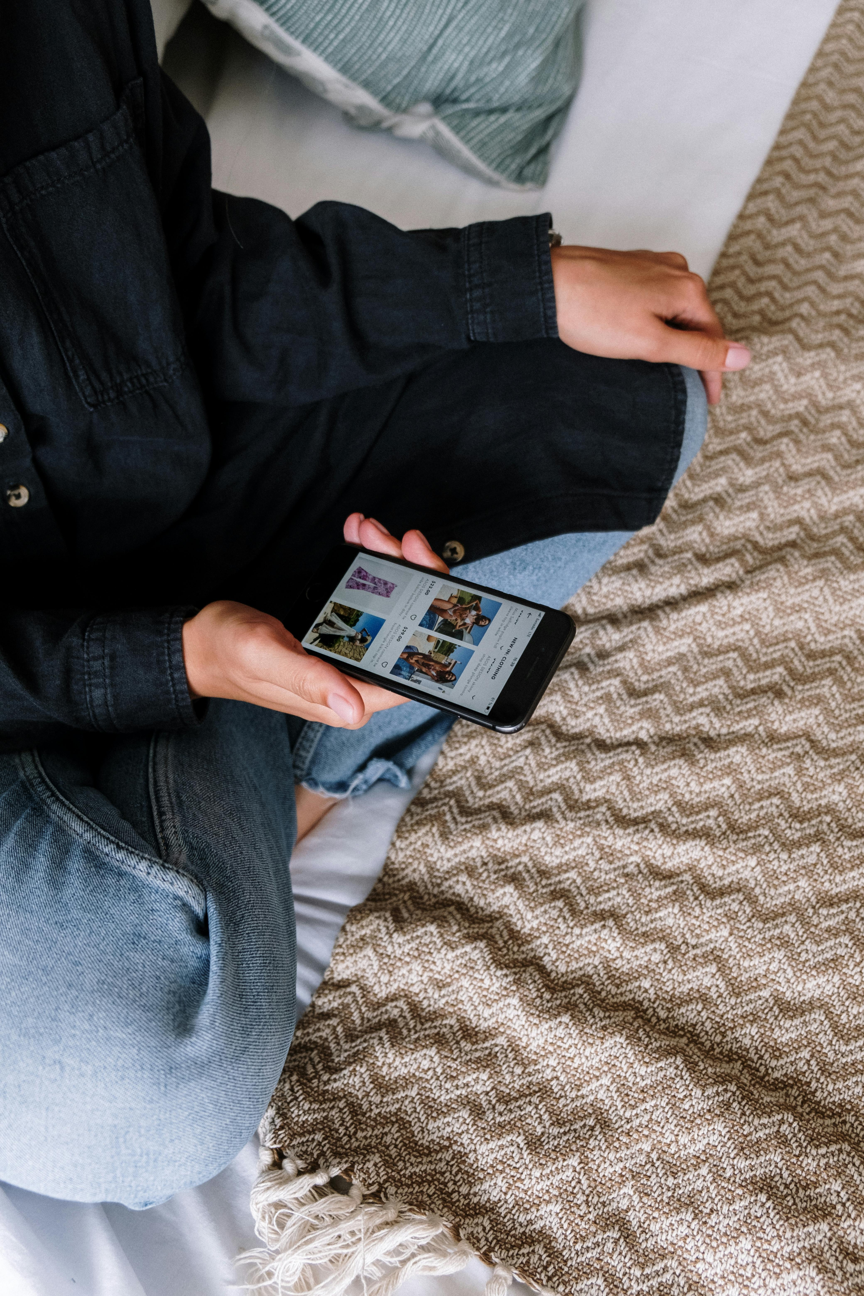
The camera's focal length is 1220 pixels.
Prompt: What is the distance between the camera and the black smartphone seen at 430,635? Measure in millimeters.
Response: 658 mm

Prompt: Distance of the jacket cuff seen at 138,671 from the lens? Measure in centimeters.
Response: 64.6 cm

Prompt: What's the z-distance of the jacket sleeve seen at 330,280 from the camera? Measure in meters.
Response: 0.738 m

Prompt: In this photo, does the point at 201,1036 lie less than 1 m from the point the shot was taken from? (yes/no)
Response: yes

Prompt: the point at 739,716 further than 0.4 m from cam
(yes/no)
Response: yes

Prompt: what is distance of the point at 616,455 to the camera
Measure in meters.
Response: 0.765 m

